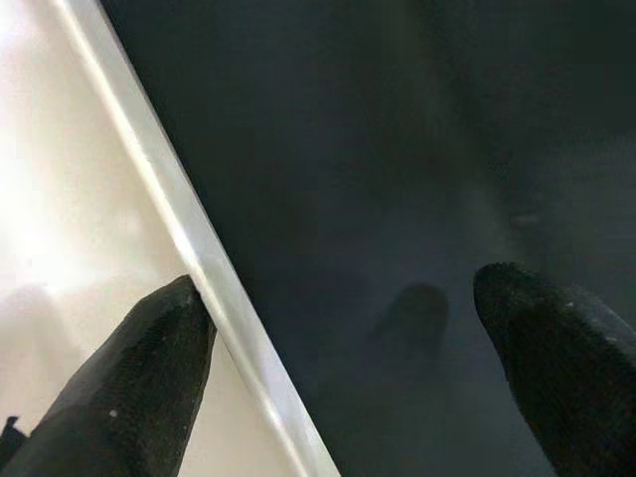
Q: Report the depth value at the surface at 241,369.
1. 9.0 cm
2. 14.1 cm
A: 1
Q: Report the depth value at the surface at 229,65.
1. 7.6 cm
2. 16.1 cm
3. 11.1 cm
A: 3
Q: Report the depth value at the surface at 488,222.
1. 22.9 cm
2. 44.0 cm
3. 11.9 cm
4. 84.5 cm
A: 3
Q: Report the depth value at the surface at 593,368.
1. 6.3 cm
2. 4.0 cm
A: 1
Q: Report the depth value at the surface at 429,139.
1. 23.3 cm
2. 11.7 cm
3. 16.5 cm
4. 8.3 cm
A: 2
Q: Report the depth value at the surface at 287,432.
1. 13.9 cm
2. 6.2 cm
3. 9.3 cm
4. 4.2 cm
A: 3
